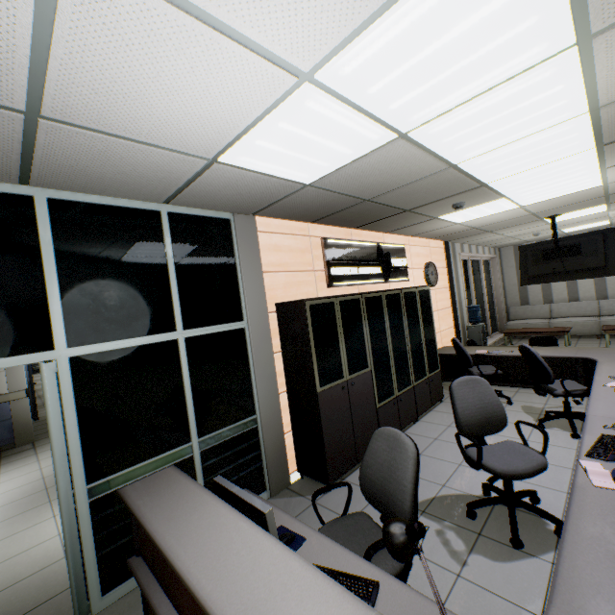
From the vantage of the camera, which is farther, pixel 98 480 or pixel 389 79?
pixel 98 480

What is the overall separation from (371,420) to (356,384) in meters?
0.59

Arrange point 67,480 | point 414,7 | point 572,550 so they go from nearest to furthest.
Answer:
point 414,7 → point 572,550 → point 67,480

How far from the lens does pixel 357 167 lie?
2.71 metres

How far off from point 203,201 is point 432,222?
4.02m

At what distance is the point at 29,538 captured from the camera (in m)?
3.38

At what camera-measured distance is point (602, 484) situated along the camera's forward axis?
1.94m

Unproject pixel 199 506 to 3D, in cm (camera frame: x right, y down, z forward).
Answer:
(-55, 101, 156)

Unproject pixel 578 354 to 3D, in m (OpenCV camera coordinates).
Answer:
(4.41, 0.76, 5.01)

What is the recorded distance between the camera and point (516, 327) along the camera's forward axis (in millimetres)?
10492

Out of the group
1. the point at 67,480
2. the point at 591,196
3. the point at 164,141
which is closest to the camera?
the point at 164,141

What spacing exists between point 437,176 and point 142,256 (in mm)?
3021

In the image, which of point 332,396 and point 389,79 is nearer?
point 389,79

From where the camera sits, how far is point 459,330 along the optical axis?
26.2 feet

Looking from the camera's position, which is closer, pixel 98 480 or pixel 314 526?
pixel 98 480

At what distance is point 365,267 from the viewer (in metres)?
5.11

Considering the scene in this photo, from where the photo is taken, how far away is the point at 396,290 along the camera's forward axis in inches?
192

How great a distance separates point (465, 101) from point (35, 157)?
274 centimetres

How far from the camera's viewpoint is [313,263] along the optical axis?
440 centimetres

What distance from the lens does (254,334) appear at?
3.56 m

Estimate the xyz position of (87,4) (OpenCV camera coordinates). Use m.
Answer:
(-0.77, -1.06, 1.07)

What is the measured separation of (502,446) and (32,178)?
4448 millimetres

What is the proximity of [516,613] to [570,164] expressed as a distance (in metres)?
4.08
